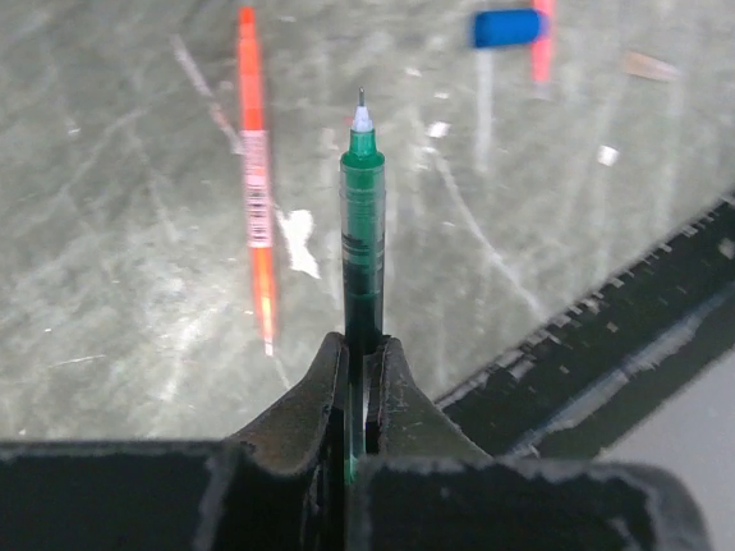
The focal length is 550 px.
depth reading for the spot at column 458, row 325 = 29.7 cm
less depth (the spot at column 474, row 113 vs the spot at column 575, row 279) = The spot at column 474, row 113
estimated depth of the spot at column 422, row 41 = 24.4 cm
